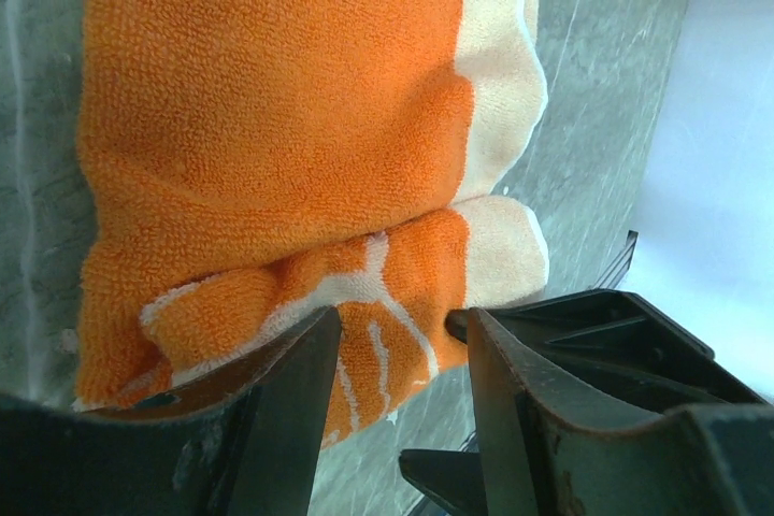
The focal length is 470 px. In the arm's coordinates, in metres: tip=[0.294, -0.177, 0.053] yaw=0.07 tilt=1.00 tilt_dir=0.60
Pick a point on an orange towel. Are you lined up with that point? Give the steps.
Orange towel: pixel (304, 129)
Going straight down, the gripper lands at: (377, 305)
Error right in the image ≈ -0.007 m
Error up in the image ≈ 0.056 m
Image right, in the arm's axes = (cos(yaw), sin(yaw)) = (cos(0.07), sin(0.07)) = (0.998, 0.070)
Image up, in the arm's axes = (-sin(yaw), cos(yaw)) = (-0.070, 0.998)
Move = error right × image right + error up × image up = -0.007 × (0.998, 0.070) + 0.056 × (-0.070, 0.998) = (-0.011, 0.055) m
New position = tip + move = (0.294, -0.177) + (-0.011, 0.055) = (0.283, -0.122) m
Length of the move = √((-0.011)² + 0.055²) = 0.056 m
Lined up (within 0.02 m)? 0.056 ≥ 0.02, so no
